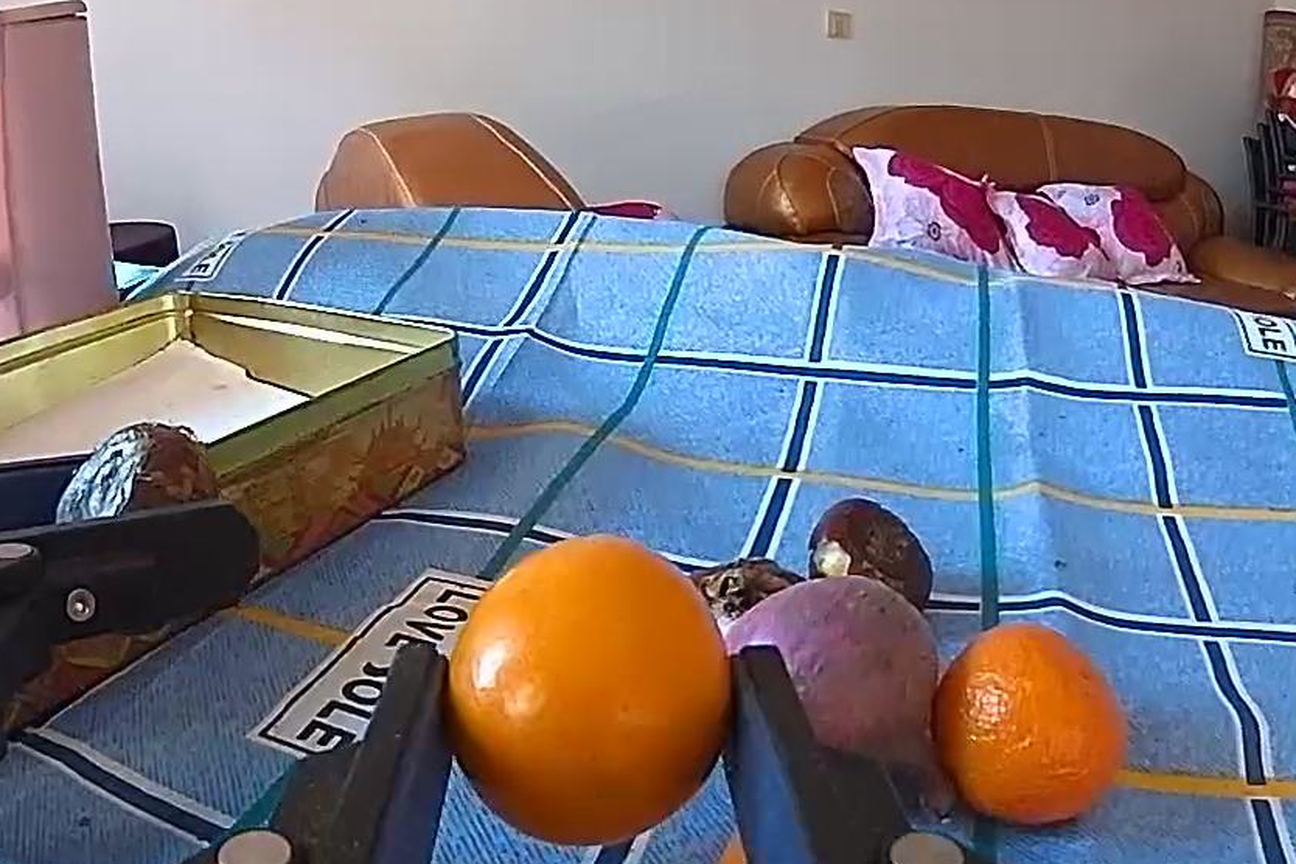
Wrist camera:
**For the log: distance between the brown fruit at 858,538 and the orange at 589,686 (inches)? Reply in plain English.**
Straight-line distance, the brown fruit at 858,538 to the orange at 589,686: 7.2 inches.

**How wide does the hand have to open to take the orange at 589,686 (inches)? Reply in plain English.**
The true width of the orange at 589,686 is 1.4 inches.

